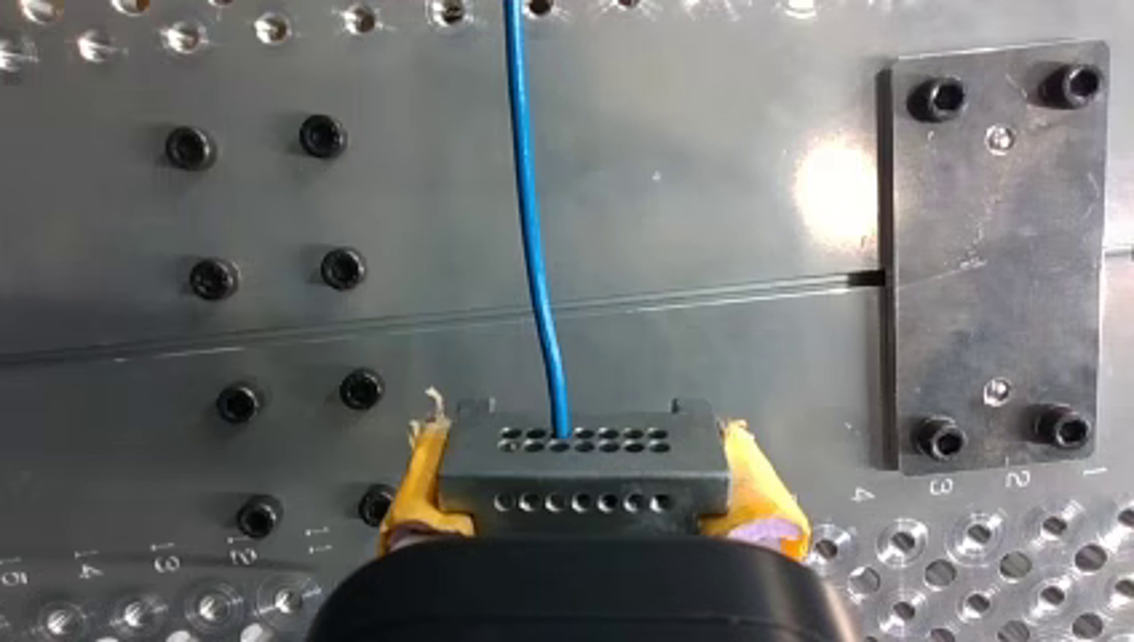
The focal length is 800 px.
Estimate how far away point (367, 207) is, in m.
0.190
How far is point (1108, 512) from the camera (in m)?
0.209
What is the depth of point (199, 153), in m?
0.186
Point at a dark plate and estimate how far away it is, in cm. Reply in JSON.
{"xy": [998, 255], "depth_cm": 19.1}
